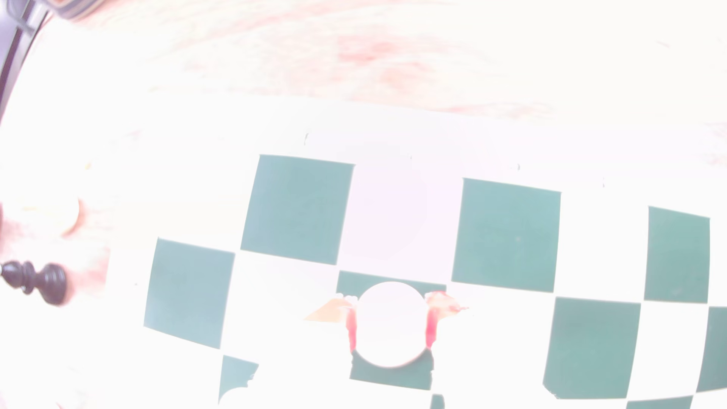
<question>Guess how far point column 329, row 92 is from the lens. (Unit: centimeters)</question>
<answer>17.5cm</answer>
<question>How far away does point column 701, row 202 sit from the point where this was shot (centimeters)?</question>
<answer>15.2cm</answer>
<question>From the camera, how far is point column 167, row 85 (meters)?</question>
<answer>0.184m</answer>
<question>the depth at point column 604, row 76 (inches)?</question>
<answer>6.6in</answer>
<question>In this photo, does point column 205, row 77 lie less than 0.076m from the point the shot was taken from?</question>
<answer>no</answer>
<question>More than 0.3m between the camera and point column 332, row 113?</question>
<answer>no</answer>
